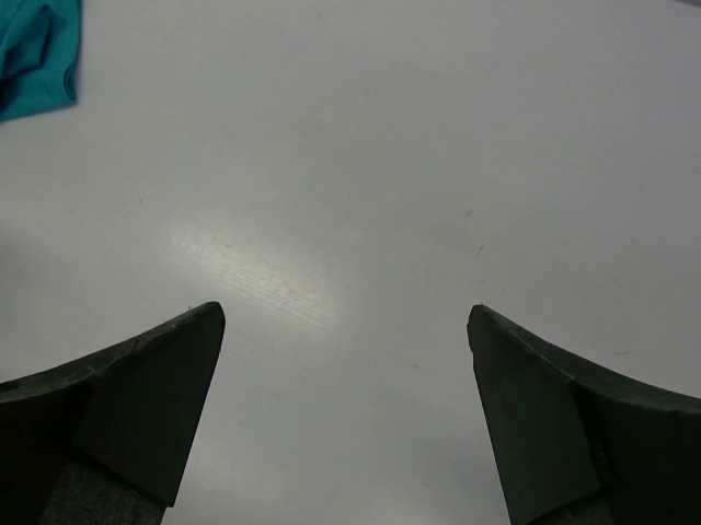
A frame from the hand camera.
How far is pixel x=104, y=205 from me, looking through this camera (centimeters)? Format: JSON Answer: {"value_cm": 45}
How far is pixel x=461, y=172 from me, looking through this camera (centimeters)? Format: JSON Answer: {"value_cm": 42}
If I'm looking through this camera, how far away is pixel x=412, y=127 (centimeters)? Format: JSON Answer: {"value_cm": 43}
